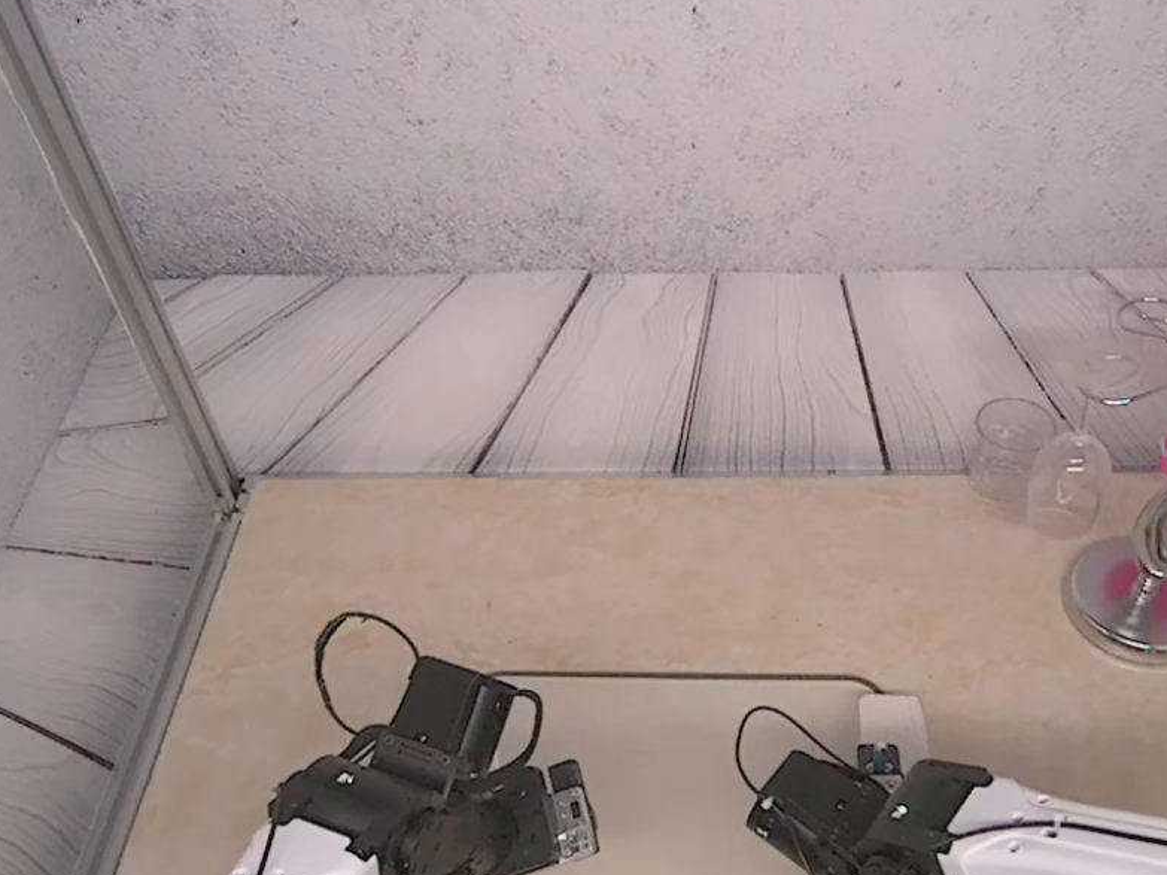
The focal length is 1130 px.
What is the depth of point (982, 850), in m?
0.583
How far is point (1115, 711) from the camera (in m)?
1.045
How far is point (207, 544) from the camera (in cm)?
125.2
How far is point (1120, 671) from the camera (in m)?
1.076
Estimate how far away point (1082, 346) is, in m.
1.142
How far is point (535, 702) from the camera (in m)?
0.700
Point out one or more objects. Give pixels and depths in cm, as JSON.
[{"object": "chrome pink glass holder stand", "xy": [1126, 601], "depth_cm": 111.8}, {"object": "clear drinking glass", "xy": [1003, 430], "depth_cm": 121.9}, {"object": "clear wine glass", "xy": [1069, 476], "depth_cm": 103.2}]
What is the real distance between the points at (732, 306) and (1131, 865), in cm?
72.0
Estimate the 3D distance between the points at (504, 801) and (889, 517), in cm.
59.8
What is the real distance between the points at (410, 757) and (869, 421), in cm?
72.1
